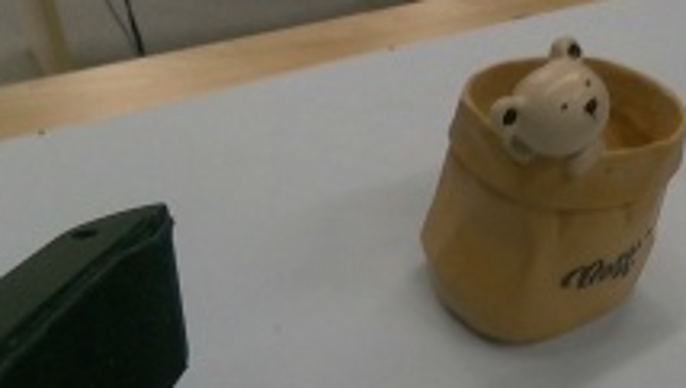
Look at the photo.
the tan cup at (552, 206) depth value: 8.0 in
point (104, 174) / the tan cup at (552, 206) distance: 8.3 in
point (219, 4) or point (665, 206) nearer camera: point (665, 206)
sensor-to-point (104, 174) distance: 13.0 in
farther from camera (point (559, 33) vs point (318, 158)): point (559, 33)
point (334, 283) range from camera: 10.5 in
